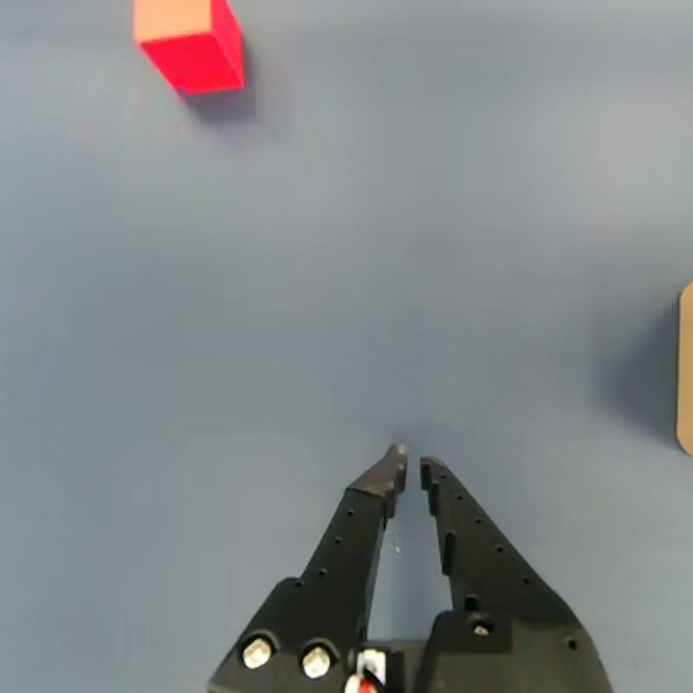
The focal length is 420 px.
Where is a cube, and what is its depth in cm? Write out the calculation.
Location: (186, 29)
Edges: (135, 33), (237, 23)
Size in the image = √((237 − 135)² + (33 − 23)²) = 102 px
Real size ≈ 3.8 cm
Depth = focal length × real size / size in the image = 420 × 3.8 / 102 = 15.6 cm
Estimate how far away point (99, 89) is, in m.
0.174
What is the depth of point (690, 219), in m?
0.163
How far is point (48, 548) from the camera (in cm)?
17.2
